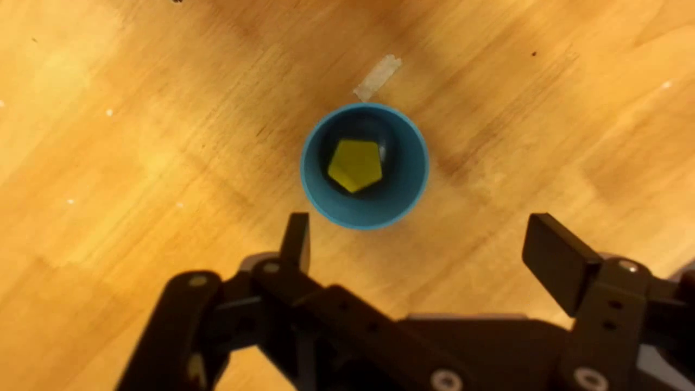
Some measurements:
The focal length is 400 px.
### What distance separates the cup seen at column 403, row 182 from the camera?
Close to 27.2 cm.

### How far apart are the cup seen at column 403, row 182 and the yellow block seen at column 356, row 165 in real space, point to point?
4.3 cm or so.

### Can you tell how far the yellow block seen at column 356, row 165 is from the camera?
That's 29.8 cm.

### Which is closest to the camera between the spot at pixel column 206, row 304 and the spot at pixel column 368, row 241?
The spot at pixel column 206, row 304, it seems.

### What's the camera depth reading for the spot at pixel column 507, row 262?
I'd estimate 34.0 cm.

